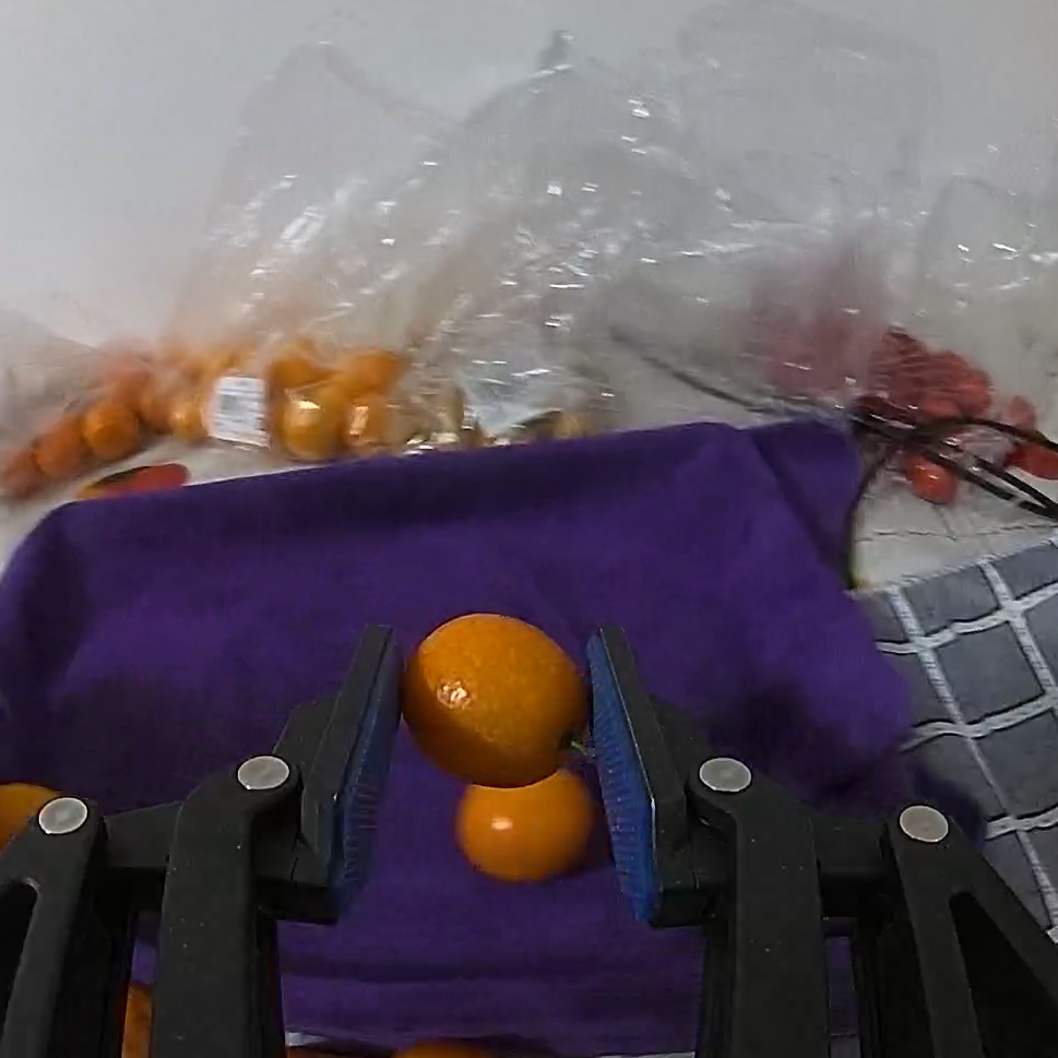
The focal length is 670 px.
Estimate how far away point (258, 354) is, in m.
0.365
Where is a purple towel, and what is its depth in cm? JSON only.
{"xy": [151, 641], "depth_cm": 25.4}
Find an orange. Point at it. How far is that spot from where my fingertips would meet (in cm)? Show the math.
Where the fingertips would meet: pixel (500, 662), depth ≈ 12.9 cm
Orange: pixel (490, 690), depth ≈ 10.2 cm
Ahead = object depth - fingertip depth = 10.2 - 12.9 = -2.7 cm
Right of the fingertips ≈ -0.2 cm
Down from the fingertips ≈ -0.3 cm
Straight-line distance = √(ahead² + right² + down²) = √((-2.7)² + (-0.2)² + (-0.3)²) = 2.7 cm
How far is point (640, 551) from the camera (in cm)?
25.2
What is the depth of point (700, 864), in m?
0.068
